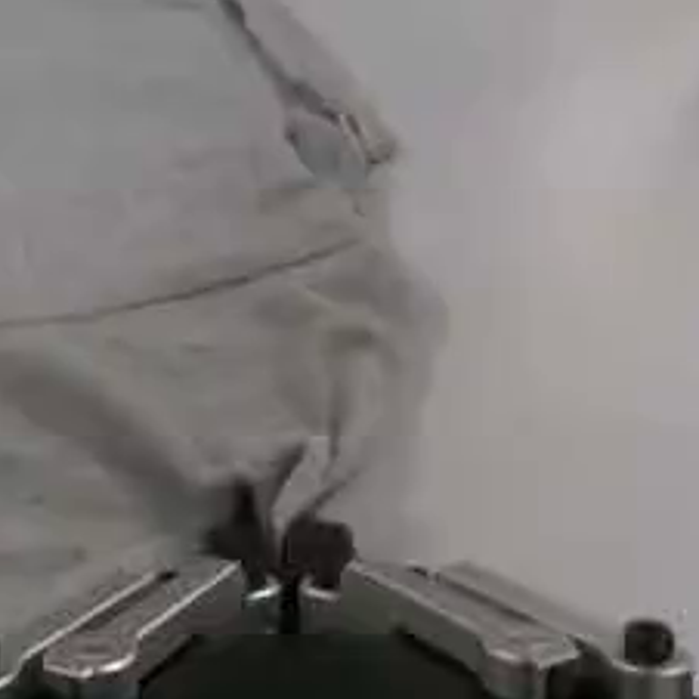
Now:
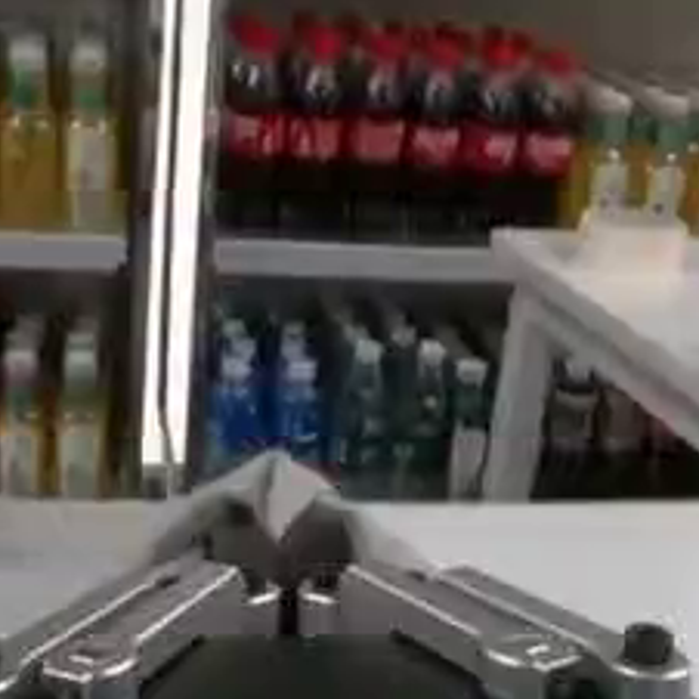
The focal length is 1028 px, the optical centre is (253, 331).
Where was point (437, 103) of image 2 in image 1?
out of view
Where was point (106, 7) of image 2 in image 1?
out of view
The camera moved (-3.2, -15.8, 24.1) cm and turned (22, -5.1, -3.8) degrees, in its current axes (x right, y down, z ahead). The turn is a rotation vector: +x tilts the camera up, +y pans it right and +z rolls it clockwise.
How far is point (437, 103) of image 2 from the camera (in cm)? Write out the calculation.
In image 1: out of view, so can't triangulate
Depth by eye ≈ 119.7 cm
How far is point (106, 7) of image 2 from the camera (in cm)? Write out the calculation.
In image 1: out of view, so can't triangulate
Depth by eye ≈ 146.2 cm
